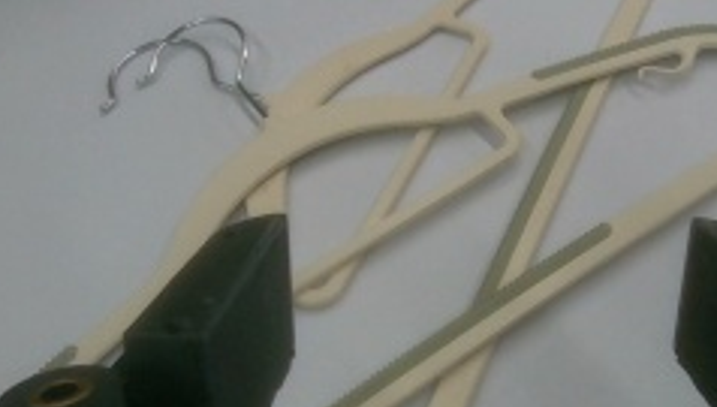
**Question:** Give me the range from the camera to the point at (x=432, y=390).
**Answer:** 21.4 cm

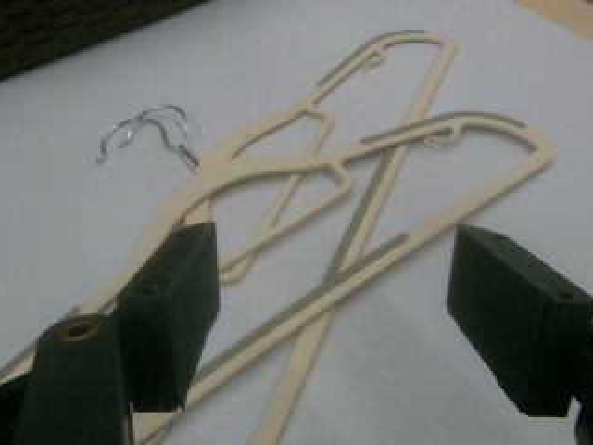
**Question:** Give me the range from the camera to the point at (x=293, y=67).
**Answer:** 34.0 cm

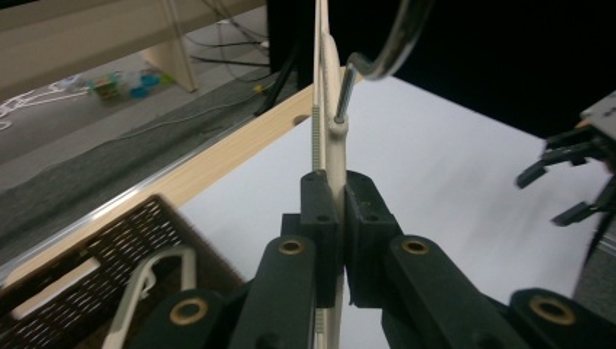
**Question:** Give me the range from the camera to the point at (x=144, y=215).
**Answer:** 36.6 cm

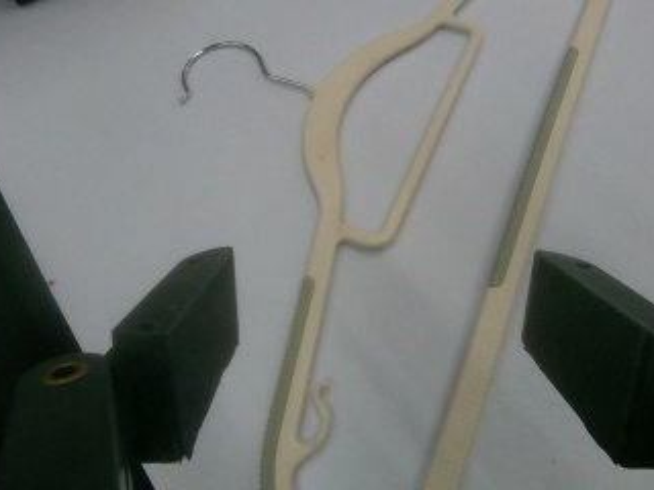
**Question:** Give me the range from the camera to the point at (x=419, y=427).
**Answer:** 17.0 cm

